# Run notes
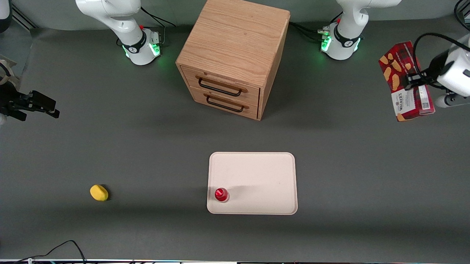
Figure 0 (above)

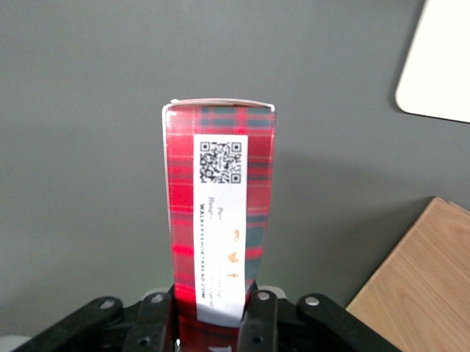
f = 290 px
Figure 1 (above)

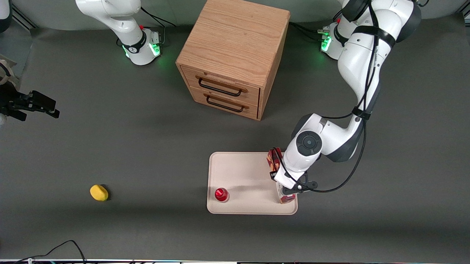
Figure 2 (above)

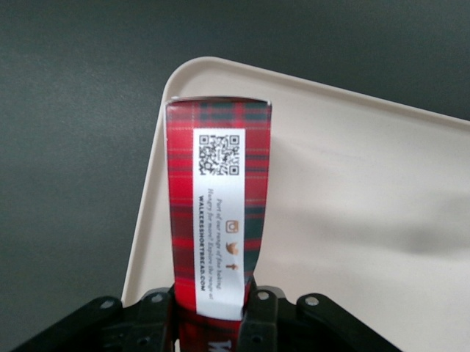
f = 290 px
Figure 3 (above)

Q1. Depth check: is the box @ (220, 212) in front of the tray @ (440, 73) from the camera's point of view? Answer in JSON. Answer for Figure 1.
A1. {"result": true}

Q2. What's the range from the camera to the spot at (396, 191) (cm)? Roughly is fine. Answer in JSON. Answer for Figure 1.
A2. {"result_cm": 59}

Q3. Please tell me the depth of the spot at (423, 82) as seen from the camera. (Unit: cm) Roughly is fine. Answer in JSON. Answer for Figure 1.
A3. {"result_cm": 51}

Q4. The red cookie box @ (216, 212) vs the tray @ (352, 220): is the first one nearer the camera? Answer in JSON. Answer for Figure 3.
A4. {"result": true}

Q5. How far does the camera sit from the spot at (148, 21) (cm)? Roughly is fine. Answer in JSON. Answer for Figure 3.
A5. {"result_cm": 22}

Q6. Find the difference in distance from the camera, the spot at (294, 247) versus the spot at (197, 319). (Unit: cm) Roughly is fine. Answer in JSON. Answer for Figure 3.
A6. {"result_cm": 12}

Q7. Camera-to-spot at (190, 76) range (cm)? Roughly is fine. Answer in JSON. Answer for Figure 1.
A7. {"result_cm": 53}

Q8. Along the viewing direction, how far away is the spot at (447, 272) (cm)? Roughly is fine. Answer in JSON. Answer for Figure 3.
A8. {"result_cm": 25}

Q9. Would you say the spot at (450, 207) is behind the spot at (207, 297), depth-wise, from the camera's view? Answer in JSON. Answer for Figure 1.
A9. {"result": true}

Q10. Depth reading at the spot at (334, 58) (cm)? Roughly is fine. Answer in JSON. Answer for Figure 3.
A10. {"result_cm": 23}

